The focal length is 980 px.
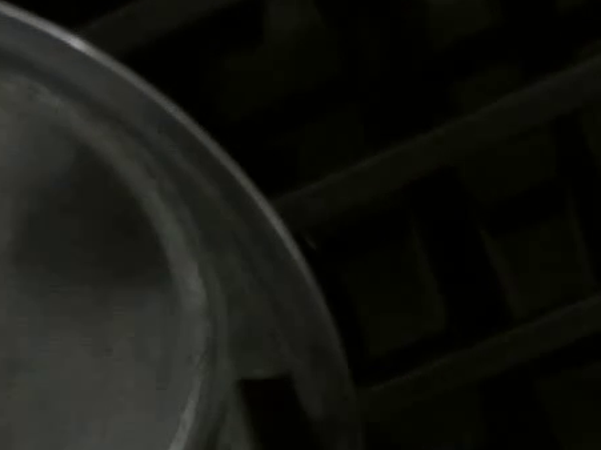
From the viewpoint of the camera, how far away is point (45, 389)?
203 millimetres

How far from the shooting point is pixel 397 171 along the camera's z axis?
223 mm

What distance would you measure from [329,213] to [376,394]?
0.046 m

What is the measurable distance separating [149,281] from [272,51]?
5.9 cm

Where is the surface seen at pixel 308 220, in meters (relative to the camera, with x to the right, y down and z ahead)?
(0.001, -0.001, 0.221)

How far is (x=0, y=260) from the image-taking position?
19.4 cm

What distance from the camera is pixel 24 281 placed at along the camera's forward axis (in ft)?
0.643

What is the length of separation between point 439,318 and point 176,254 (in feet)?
0.245

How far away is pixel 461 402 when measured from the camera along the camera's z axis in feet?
0.815

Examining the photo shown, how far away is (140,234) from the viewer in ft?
0.646

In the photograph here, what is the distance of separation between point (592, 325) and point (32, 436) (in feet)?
0.427

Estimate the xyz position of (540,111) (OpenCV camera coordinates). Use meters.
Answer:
(0.049, -0.023, 0.225)

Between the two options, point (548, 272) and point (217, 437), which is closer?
point (217, 437)

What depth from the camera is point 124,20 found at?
204 mm

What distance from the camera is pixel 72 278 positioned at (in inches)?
7.77

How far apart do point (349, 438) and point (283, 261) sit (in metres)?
0.028

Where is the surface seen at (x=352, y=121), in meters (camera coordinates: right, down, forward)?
(0.011, -0.023, 0.229)

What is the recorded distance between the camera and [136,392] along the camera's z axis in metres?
0.206

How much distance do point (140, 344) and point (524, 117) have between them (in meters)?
0.095
